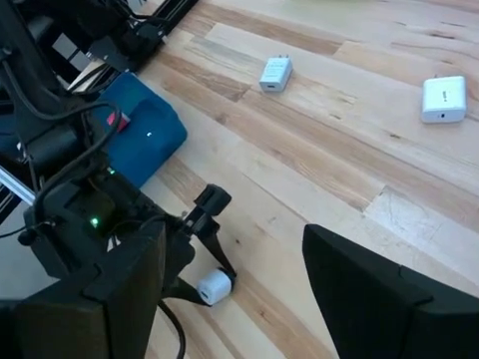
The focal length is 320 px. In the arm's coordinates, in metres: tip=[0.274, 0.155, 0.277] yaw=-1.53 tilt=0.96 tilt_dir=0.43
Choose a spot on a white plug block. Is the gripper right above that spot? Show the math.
White plug block: pixel (445, 89)
Going straight down, the gripper lands at: (350, 318)
Offset right in the picture: about 0.151 m
Offset up in the picture: about 0.229 m
Picture right, in the arm's axes = (cos(yaw), sin(yaw)) = (cos(-1.53), sin(-1.53)) = (0.041, -0.999)
Picture up, in the arm's axes = (-sin(yaw), cos(yaw)) = (0.999, 0.041)
Move = offset right * picture right + offset up * picture up = 0.151 * (0.041, -0.999) + 0.229 * (0.999, 0.041) = (0.235, -0.141) m
Goal = tip + move = (0.274, 0.155) + (0.235, -0.141) = (0.509, 0.014) m
Length of the move = sqrt(0.235^2 + (-0.141)^2) = 0.274 m
Lined up (within 0.02 m)? 0.274 >= 0.02, so no
